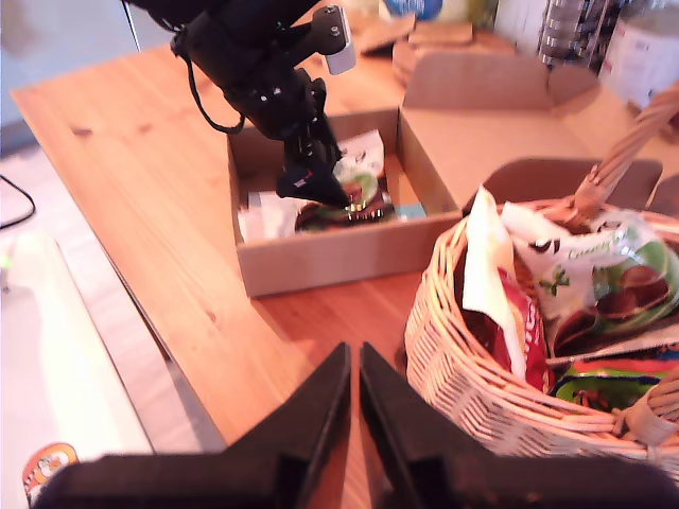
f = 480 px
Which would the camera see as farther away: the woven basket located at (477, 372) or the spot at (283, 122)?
the spot at (283, 122)
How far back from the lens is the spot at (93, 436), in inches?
13.4in
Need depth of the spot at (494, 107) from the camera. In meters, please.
0.576m
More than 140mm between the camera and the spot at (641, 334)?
yes
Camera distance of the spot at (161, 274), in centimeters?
47.2cm
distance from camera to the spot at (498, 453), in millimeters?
274mm
